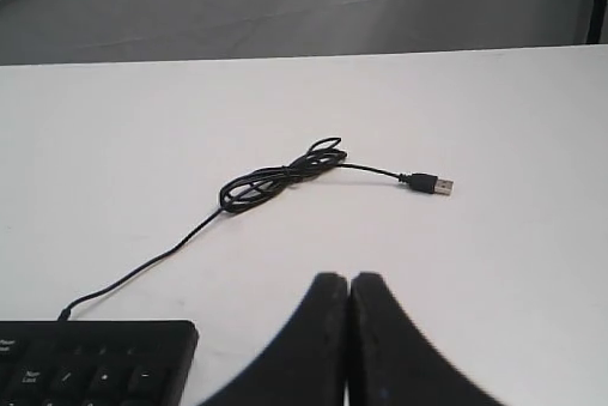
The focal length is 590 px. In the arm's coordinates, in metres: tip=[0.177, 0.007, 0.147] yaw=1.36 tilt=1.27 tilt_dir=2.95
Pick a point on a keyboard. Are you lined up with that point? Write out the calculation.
Keyboard: at (55, 393)
Going straight down, the gripper lands: below the picture
Error right in the picture ≈ -0.138 m
Error up in the picture ≈ 0.083 m
Picture right, in the arm's axes = (cos(yaw), sin(yaw)) = (cos(1.36), sin(1.36)) = (0.209, 0.978)
Picture up, in the arm's axes = (-sin(yaw), cos(yaw)) = (-0.978, 0.209)
Move = error right × picture right + error up × picture up = -0.138 × (0.209, 0.978) + 0.083 × (-0.978, 0.209) = (-0.110, -0.118) m
New position = tip + move = (0.177, 0.007) + (-0.110, -0.118) = (0.067, -0.111) m
Length of the move = √((-0.110)² + (-0.118)²) = 0.161 m
Lined up (within 0.02 m)? 0.161 ≥ 0.02, so no
